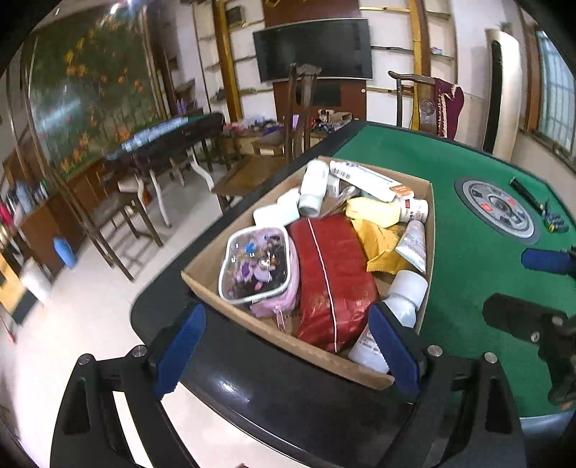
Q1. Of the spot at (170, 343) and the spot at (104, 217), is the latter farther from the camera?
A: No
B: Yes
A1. B

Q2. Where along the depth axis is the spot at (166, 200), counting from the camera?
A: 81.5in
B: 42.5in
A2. A

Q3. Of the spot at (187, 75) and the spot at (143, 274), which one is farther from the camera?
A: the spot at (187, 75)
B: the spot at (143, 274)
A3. A

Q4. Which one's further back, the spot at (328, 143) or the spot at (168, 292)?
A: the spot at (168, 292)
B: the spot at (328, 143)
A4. B

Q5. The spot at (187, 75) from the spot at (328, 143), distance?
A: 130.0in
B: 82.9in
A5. A

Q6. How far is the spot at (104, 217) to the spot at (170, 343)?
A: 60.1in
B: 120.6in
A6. A

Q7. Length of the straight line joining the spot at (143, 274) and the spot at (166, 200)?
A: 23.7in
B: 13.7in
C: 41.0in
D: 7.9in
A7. C

